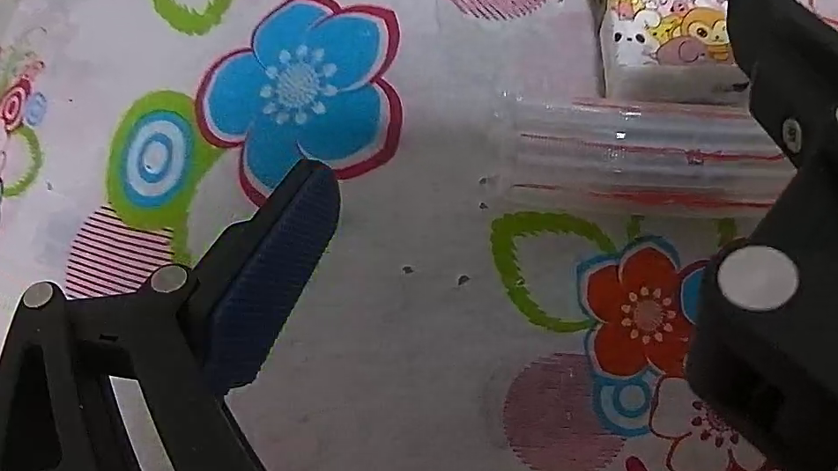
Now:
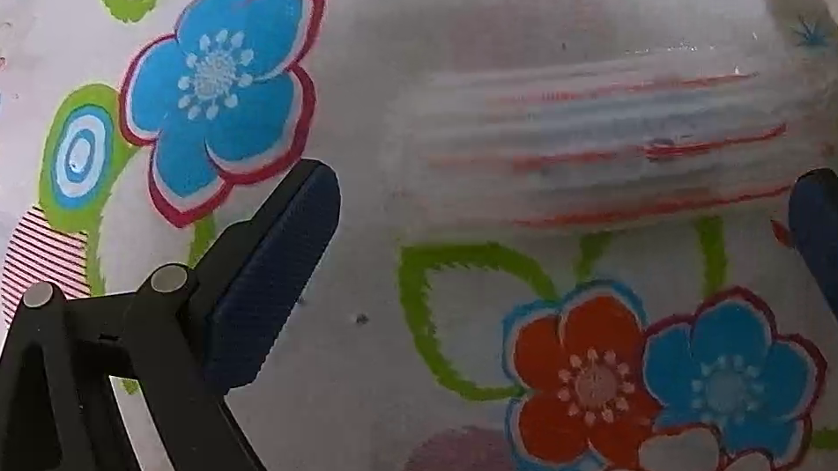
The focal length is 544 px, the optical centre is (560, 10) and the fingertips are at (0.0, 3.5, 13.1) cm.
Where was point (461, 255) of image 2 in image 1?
[540, 224]
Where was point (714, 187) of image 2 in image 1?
[730, 191]
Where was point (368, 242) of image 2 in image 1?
[465, 219]
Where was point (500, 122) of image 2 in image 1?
[568, 125]
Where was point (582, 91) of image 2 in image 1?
[627, 106]
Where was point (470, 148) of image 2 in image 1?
[541, 145]
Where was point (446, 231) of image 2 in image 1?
[526, 206]
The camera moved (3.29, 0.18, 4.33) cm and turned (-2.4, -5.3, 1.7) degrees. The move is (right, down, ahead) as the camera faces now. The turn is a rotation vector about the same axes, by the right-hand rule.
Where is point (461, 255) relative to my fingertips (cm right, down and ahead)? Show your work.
In image 1: (540, 224)
Lens distortion: significant, but it mostly cancels in the depth
With the camera's turn undone = (540, 224) rotated by (2.4, 5.3, -1.7) degrees = (596, 198)
Shift in x = 596 − 461 = 135 px
Pixels from centre = 596 − 560 = 36 px
Depth = (focal length × move right − pixels from centre × move ahead) ÷ shift = (544 × 3.29 − 36 × 4.33) ÷ 135 = (1789.76 − 155.88) ÷ 135 = 1633.88 ÷ 135 = 12.1 cm
Right of the camera ≈ -2.4 cm
Down from the camera ≈ 6.0 cm
From the fingertips = (right, down, depth) − fingertips = (-2.4, 6.0, 12.1) − (0.0, 3.5, 13.1) = (-2.4, 2.5, -1.0) cm
Between the fingers? no
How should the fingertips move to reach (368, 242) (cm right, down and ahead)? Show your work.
In image 1: (465, 219)
Lens distortion: too large to triangulate
Depth by eye ≈ 11.6 cm
Right of the camera ≈ -4.6 cm
Down from the camera ≈ 5.6 cm
From the fingertips = (right, down, depth) − fingertips = (-4.6, 5.6, 11.6) − (0.0, 3.5, 13.1) = (-4.6, 2.1, -1.5) cm
Between the fingers? maybe
